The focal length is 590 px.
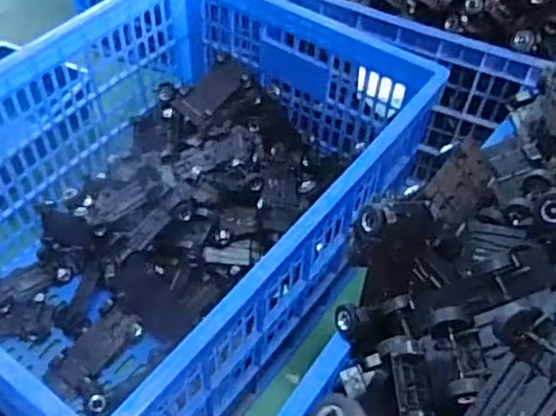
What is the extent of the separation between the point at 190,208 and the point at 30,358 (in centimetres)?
41.2

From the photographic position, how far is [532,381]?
49.9cm

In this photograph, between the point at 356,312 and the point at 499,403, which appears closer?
the point at 499,403

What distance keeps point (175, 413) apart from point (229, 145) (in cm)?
54.3

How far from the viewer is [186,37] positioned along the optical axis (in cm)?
133.3

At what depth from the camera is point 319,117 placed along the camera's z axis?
1.284m

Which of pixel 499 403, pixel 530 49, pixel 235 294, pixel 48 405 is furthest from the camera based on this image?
pixel 530 49

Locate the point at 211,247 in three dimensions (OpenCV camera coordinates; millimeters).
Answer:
(-122, 73, 1082)

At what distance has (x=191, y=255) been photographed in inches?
41.10

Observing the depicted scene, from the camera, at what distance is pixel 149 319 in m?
1.092

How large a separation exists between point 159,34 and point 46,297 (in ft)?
1.950

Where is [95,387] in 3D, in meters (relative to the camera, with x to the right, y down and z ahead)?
(-0.328, 0.323, 1.050)

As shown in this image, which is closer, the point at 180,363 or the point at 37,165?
the point at 180,363

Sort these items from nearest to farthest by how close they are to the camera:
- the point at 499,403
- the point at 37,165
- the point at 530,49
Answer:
the point at 499,403 → the point at 530,49 → the point at 37,165

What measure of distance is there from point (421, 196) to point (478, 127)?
0.564m

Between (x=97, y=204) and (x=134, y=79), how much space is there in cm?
30.0

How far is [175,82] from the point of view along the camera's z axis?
4.485 feet

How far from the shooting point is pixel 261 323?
89.3 cm

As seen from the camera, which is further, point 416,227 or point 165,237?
point 165,237

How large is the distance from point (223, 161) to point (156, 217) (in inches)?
6.52

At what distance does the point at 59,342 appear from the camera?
110.2 centimetres

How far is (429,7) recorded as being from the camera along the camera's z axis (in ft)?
3.645

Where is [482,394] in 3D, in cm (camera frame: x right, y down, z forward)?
(18.2, 16.7, 53.4)
